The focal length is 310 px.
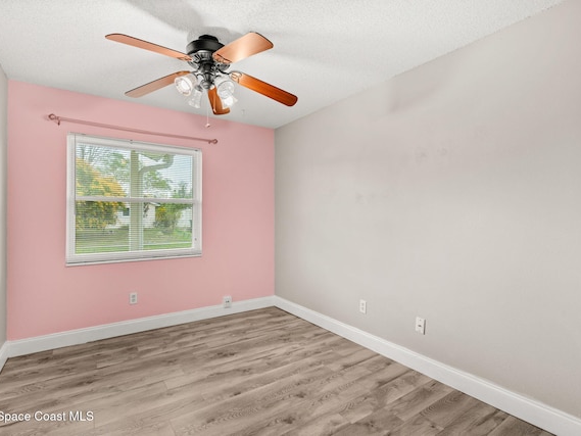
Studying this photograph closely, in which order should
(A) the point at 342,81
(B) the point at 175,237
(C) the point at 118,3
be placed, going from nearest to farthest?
1. (C) the point at 118,3
2. (A) the point at 342,81
3. (B) the point at 175,237

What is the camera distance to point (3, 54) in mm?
2247

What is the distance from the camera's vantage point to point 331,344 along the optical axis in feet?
9.92

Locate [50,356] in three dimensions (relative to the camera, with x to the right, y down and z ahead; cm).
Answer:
(-214, 124, 267)

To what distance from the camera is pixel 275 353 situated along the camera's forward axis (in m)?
2.81

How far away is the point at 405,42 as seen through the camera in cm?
220

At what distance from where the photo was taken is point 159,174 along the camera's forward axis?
344 cm

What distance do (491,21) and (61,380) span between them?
3943mm

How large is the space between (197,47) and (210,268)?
2.53m

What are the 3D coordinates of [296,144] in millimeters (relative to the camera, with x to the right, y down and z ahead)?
(72, -938, 3914)

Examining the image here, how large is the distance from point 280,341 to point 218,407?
1.12 metres

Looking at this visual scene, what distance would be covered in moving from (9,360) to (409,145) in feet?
12.8

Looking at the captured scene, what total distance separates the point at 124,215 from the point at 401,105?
2.95 meters

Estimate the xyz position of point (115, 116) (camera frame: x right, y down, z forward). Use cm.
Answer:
(-183, -106, 316)

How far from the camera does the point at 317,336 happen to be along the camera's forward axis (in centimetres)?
322

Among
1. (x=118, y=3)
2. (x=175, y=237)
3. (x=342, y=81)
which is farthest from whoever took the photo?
(x=175, y=237)

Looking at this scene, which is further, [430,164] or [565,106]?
[430,164]

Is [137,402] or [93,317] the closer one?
[137,402]

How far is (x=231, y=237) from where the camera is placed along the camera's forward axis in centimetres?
393

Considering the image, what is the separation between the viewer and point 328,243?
11.3 ft

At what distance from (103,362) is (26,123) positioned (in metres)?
2.26

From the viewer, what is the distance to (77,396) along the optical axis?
2.10 meters

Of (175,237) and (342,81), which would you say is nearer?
(342,81)
